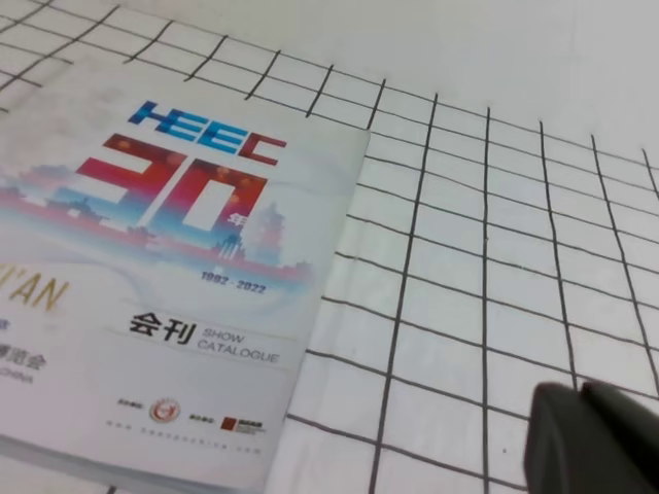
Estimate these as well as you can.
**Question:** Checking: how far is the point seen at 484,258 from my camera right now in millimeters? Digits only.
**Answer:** 390

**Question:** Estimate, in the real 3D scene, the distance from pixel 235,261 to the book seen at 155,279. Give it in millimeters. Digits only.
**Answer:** 42

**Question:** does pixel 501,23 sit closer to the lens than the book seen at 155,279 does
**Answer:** No

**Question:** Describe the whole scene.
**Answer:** A printed catalogue with red and blue lettering lies on the left side of a white surface covered in black grid lines. Part of a dark, blurry object, probably the gripper, pokes in at the bottom right corner. The rest of the surface in view looks empty.

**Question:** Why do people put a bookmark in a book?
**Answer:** It lets them find the page where they stopped reading.

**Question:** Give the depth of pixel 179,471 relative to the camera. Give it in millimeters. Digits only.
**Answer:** 233

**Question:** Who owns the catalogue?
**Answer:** The photo can't tell me that.

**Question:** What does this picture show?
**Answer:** It shows a show catalogue with a colourful cover lying on a white surface marked with a black grid.

